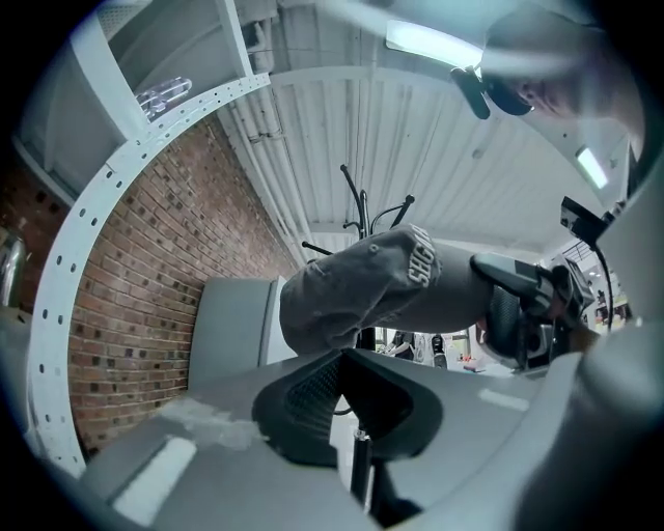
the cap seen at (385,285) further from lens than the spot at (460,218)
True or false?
False
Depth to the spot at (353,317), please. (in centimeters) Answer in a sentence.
From the lens, the spot at (353,317) is about 12.5 cm away.
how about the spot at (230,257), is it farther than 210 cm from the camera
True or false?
False
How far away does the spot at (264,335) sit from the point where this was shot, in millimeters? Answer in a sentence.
The spot at (264,335) lies at roughly 711 mm from the camera.
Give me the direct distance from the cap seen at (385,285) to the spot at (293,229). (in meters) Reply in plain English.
Straight-line distance, the cap seen at (385,285) to the spot at (293,229): 2.094 m.
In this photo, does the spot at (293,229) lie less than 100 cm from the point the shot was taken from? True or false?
False
